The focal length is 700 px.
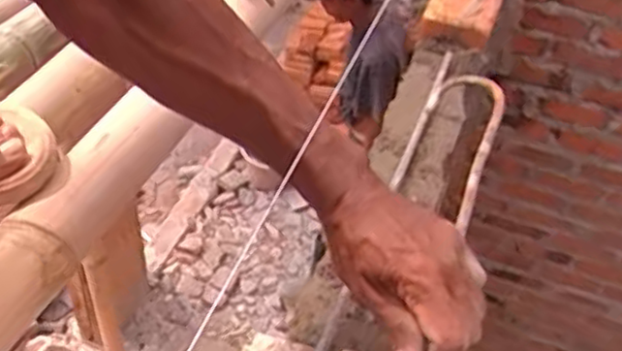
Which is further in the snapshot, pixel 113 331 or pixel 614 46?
pixel 113 331

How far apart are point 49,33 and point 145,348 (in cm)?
212.6

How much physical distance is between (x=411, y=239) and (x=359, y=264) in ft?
0.121

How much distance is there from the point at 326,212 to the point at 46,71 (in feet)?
1.062

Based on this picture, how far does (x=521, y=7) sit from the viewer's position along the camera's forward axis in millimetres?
1456

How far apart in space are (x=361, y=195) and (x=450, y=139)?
0.323 metres

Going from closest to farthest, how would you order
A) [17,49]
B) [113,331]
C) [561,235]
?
[17,49] → [561,235] → [113,331]

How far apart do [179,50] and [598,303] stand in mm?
1699

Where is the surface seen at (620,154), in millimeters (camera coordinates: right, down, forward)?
(686, -46, 1550)

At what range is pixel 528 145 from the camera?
1.603m

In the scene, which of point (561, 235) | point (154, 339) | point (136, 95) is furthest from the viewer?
point (154, 339)

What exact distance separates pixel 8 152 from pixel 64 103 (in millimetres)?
135

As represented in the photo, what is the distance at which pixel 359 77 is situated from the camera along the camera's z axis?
237.3 centimetres

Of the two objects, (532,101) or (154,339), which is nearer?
(532,101)

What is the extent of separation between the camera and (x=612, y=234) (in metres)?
1.661

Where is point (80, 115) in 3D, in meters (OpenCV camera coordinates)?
(-0.208, -0.054, 0.632)

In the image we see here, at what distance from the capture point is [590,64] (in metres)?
1.490

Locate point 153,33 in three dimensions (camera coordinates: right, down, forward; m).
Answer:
(-0.093, -0.084, 0.413)

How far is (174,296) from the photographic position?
2.886 metres

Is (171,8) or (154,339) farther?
(154,339)

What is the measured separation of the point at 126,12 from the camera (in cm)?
40.5

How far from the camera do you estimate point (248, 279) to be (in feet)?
9.656

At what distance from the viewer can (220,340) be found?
2.719 m
